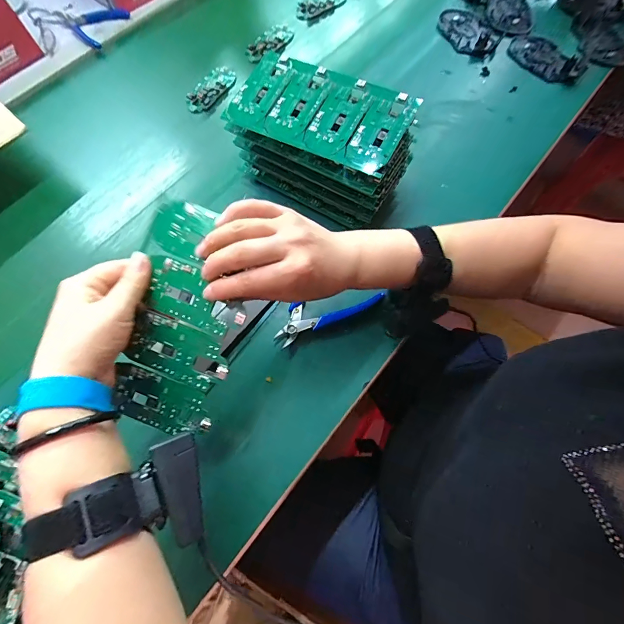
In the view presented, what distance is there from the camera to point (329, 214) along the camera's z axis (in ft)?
1.472

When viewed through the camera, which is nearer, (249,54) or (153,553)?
(153,553)

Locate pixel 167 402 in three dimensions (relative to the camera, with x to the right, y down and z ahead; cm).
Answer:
(-12.3, 7.7, 30.0)

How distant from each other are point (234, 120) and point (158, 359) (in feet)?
0.877

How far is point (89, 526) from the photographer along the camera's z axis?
19.9 centimetres

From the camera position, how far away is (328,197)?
429 millimetres

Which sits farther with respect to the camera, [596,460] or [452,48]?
[452,48]

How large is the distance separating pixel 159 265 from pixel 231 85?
1.353 feet

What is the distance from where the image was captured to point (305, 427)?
0.382 metres

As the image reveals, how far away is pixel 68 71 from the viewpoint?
59.6 centimetres

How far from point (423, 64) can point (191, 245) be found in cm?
51.9

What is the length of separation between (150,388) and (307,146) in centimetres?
28.2

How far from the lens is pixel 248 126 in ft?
1.259

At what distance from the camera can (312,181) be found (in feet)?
1.350

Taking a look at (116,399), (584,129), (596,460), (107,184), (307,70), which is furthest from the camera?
(584,129)

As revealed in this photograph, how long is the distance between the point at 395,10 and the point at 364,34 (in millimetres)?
100

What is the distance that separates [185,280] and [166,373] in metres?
0.080

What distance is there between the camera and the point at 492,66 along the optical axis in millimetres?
552

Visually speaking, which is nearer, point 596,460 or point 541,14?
point 596,460

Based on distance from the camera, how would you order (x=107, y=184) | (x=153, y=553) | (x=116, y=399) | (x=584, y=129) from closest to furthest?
(x=153, y=553) < (x=116, y=399) < (x=107, y=184) < (x=584, y=129)

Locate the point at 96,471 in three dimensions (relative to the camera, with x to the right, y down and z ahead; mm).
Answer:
(-131, 96, 214)

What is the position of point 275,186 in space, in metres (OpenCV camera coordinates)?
(-0.048, -0.166, 0.467)

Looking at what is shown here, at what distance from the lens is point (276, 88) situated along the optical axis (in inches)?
15.56
